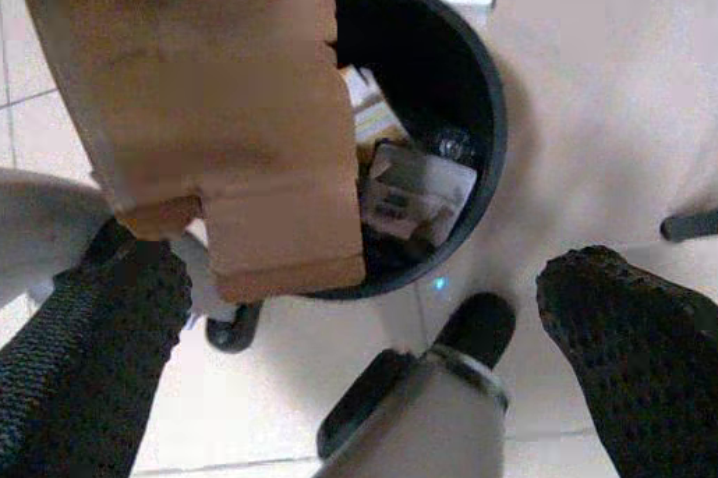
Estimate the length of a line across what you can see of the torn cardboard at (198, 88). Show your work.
True span ≈ 13.7 cm
Edges: (63, 96), (341, 80)
Span in the image = √((341 - 63)² + (96 - 80)²) = 278 px
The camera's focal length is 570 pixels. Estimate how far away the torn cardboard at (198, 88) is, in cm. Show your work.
Depth = focal length · true span / span in the image = 570 · 13.7 / 278 = 28.1 cm
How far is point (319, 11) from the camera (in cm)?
28.3
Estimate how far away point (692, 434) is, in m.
0.07
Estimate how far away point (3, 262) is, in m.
0.29
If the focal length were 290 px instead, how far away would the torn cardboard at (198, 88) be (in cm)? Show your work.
Depth = focal length · true span / span in the image = 290 · 13.7 / 278 = 14.3 cm
